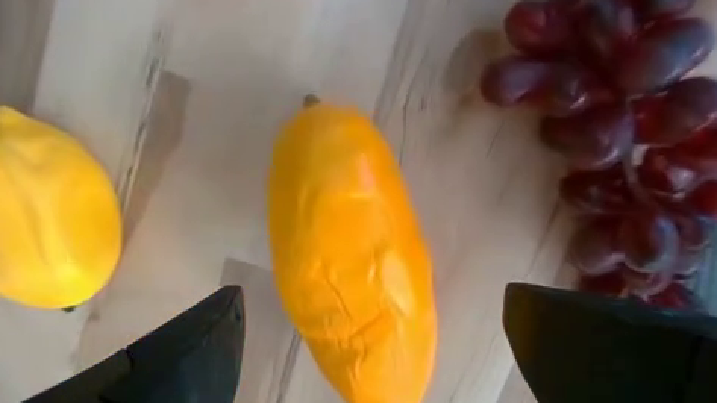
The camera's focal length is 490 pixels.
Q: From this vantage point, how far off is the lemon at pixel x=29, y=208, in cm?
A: Roughly 15.0 cm from the viewpoint.
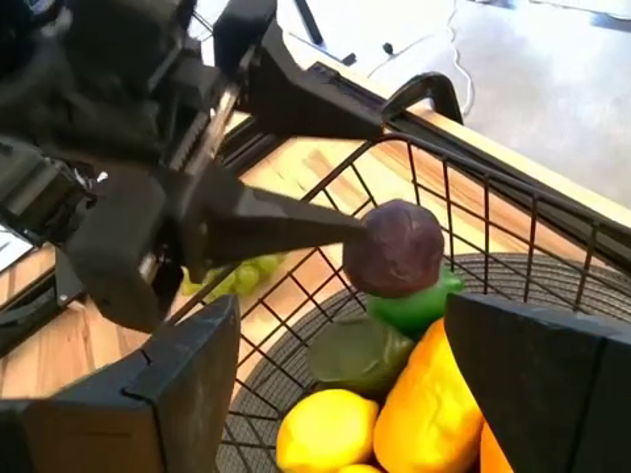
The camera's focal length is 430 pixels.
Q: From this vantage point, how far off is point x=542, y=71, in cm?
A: Roughly 159.1 cm from the viewpoint.
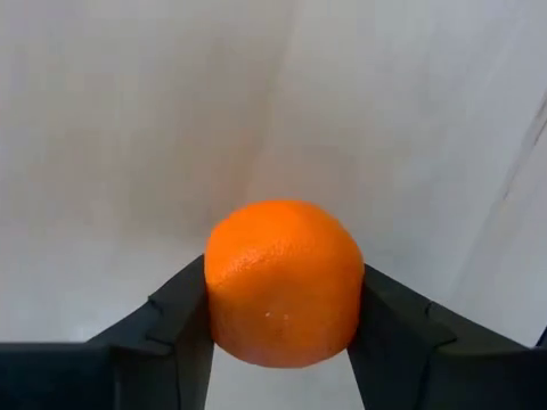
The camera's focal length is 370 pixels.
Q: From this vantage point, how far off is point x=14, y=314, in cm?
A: Roughly 11.7 cm from the viewpoint.
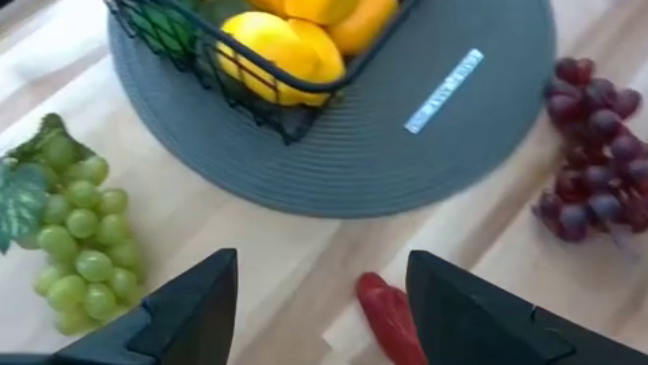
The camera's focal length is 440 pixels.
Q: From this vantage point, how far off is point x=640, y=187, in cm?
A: Roughly 29.2 cm from the viewpoint.
